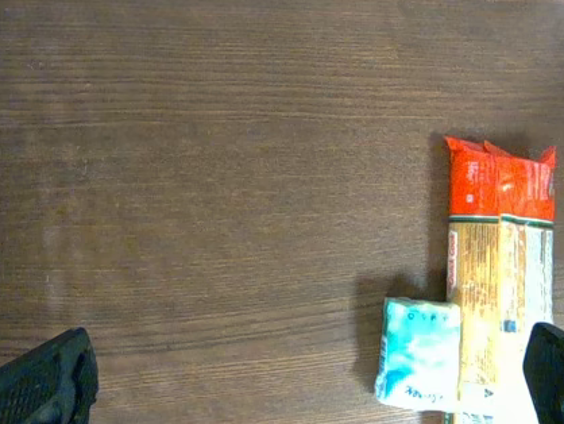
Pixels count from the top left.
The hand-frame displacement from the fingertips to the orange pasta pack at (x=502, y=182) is 0.144 m to the right, 0.066 m down and 0.233 m forward.
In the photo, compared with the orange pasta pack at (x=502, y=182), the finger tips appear lower.
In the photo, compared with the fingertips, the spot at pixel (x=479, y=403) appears lower.
